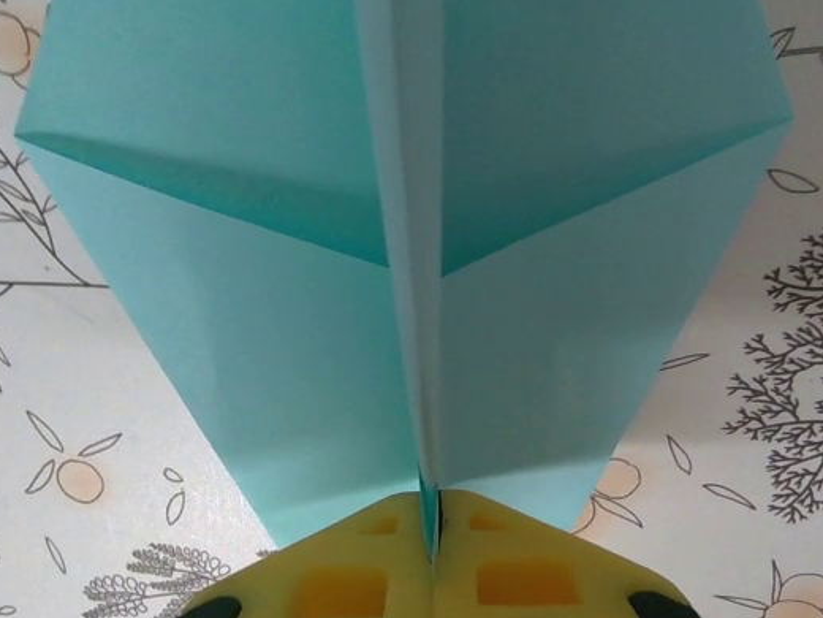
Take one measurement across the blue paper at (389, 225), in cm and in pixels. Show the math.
Actual size ≈ 8.6 cm
Endpoints: (75, 225), (735, 225)
Size in pixels = 735 - 75 = 660 px
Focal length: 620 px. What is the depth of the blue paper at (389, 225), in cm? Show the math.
Distance from the camera = focal length * actual size / size in pixels = 620 * 8.6 / 660 = 8.1 cm
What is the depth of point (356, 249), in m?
0.077
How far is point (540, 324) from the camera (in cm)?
8.4
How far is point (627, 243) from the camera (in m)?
0.080
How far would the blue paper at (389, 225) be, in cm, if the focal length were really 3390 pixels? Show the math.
Distance from the camera = focal length * actual size / size in pixels = 3390 * 8.6 / 660 = 44.2 cm
